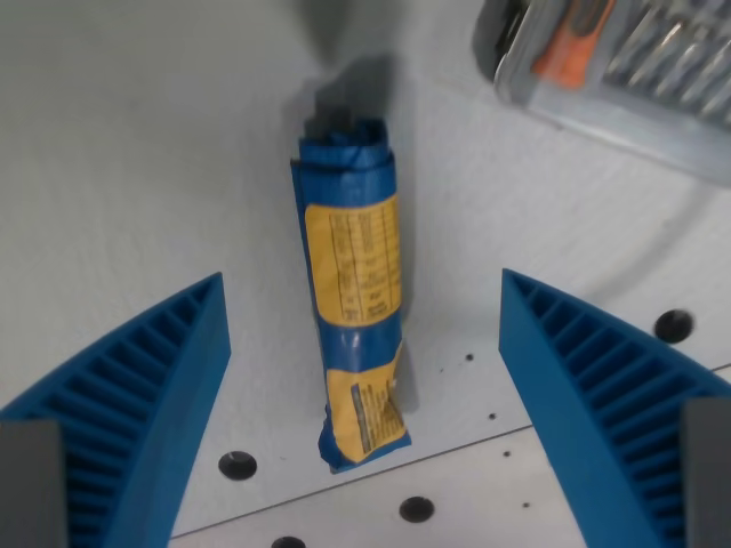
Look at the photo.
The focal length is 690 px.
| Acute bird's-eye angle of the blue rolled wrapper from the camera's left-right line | 86° |
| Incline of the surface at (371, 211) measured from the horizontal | 16° |
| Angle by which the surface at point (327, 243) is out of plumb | 56° |
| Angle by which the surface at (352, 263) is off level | 13° |
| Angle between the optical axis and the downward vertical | 27° |
